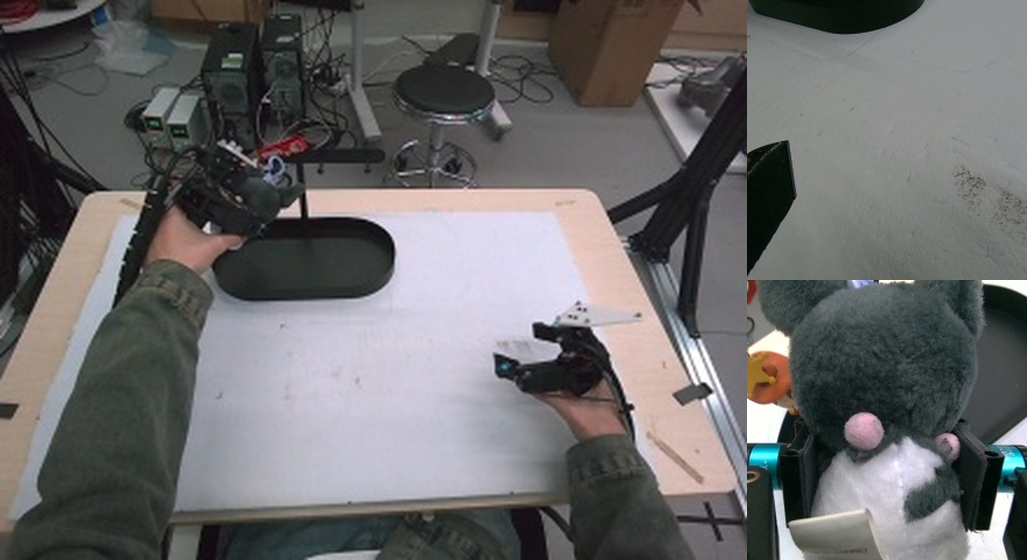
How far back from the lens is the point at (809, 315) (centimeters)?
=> 6.7
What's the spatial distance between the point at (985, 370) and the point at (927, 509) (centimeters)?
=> 23.5
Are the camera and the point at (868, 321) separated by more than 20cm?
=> No.
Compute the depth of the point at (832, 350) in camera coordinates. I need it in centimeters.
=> 6.0
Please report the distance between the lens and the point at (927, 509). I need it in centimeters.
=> 7.0
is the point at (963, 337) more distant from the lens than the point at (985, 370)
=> No.
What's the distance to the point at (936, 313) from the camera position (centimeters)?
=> 6.5
